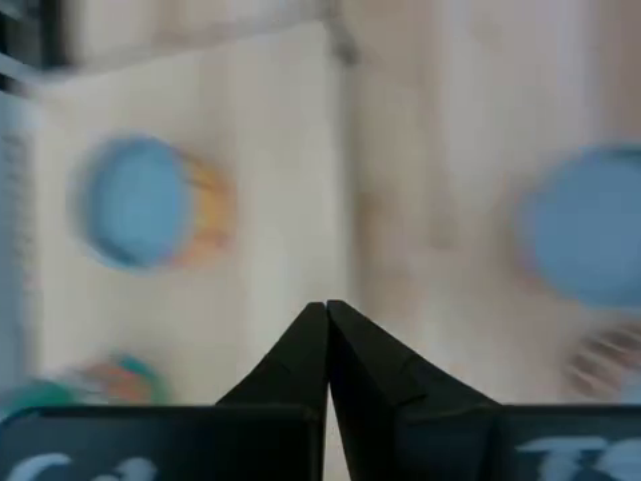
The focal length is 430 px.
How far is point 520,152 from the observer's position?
0.755ft

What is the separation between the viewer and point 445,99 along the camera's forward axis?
0.783ft

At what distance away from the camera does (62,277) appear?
240 millimetres

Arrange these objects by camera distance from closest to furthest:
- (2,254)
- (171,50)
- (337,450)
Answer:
1. (337,450)
2. (171,50)
3. (2,254)

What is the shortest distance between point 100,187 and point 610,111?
0.250 m

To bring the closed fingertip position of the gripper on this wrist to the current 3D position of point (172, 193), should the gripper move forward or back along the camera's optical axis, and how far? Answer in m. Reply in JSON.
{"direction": "forward", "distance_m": 0.081}

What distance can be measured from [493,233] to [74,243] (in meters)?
0.232

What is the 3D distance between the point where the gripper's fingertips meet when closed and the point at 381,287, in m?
0.139

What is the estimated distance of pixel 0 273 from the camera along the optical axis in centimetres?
120.9

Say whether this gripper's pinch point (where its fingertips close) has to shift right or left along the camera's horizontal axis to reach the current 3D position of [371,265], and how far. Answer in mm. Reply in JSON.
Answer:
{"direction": "right", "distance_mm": 28}

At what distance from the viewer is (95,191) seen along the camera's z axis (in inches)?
7.90

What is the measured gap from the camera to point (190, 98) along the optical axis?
0.223 meters

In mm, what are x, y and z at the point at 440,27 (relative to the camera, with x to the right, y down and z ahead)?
(64, -115, 240)

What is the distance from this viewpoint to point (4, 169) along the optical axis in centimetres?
121.3

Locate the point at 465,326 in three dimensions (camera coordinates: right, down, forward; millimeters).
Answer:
(76, 46, 235)

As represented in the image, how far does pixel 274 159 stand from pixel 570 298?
0.162 metres

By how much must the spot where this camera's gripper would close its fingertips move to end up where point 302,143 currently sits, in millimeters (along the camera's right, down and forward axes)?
(-10, -67, 99)

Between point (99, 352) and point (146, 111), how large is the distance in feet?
0.449

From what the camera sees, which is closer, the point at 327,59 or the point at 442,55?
the point at 327,59

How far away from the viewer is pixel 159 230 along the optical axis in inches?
7.55

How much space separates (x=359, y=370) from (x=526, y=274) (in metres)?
0.184

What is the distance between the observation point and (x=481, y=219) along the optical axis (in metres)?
0.234

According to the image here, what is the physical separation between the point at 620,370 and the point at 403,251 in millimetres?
116

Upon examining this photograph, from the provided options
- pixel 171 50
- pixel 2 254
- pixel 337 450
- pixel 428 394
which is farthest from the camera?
pixel 2 254

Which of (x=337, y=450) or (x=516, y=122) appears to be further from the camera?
(x=516, y=122)

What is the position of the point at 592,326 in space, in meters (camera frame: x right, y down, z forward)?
(0.132, 0.042, 0.222)

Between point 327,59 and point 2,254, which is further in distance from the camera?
point 2,254
